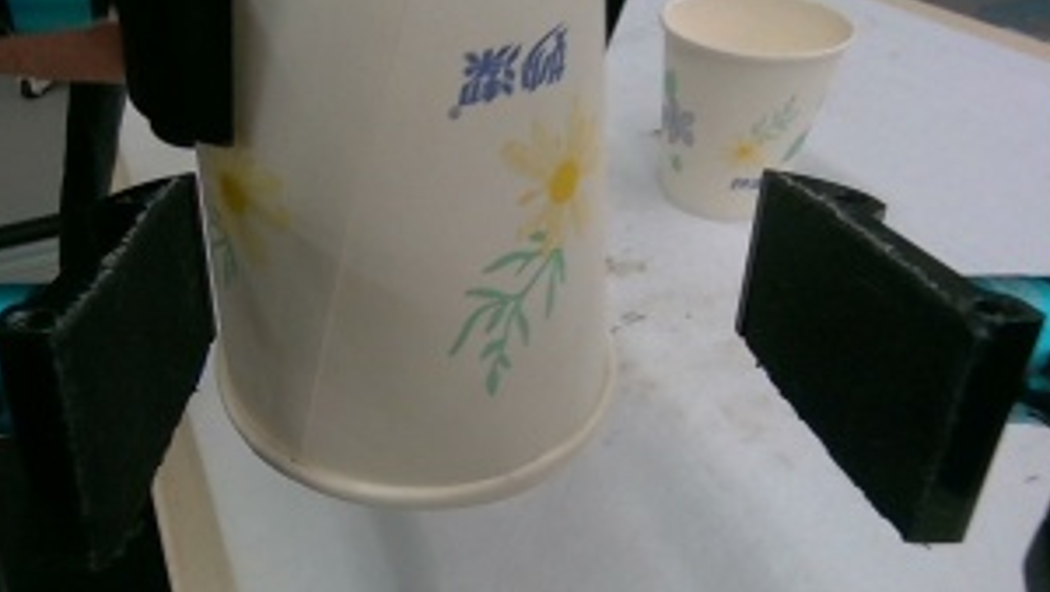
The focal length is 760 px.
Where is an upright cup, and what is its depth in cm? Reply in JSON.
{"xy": [743, 103], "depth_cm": 29.7}
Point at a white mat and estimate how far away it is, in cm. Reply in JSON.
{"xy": [792, 541], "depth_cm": 21.4}
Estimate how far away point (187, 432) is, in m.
0.257
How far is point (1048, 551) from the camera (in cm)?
7.0
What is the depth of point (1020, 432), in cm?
23.8
